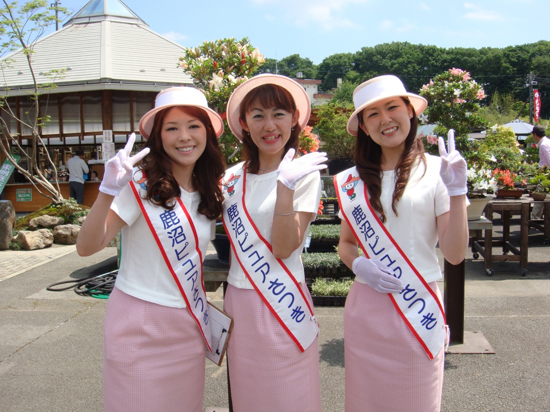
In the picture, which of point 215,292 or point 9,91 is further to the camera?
point 9,91

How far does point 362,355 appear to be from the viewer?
5.49 feet

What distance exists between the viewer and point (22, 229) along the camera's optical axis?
8.51m

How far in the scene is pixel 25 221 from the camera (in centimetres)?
883

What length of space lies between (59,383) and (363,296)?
2503 millimetres

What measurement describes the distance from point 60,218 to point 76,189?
281cm

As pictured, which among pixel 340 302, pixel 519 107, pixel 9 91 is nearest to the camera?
pixel 340 302

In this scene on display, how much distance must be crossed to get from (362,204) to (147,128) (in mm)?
1043

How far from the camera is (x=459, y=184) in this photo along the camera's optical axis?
146 cm

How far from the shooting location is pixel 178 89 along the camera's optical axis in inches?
72.1

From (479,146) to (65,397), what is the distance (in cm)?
573

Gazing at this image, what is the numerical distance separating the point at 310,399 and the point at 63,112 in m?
12.6

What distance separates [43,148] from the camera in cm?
1210

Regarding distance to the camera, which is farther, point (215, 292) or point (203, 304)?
point (215, 292)

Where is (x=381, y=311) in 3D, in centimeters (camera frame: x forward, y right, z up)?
(165, 42, -42)

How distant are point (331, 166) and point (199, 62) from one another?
11.0 m

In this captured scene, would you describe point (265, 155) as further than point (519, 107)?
No

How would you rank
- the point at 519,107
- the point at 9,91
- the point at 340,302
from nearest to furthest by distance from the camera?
the point at 340,302, the point at 9,91, the point at 519,107

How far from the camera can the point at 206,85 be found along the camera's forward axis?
11.4ft

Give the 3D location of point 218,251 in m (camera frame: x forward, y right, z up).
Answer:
(2.35, -0.32, -0.26)

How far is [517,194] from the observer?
18.1 ft

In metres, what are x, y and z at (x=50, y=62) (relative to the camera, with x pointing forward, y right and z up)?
(13.31, -7.17, 4.60)

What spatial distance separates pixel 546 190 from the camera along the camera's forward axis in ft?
20.0
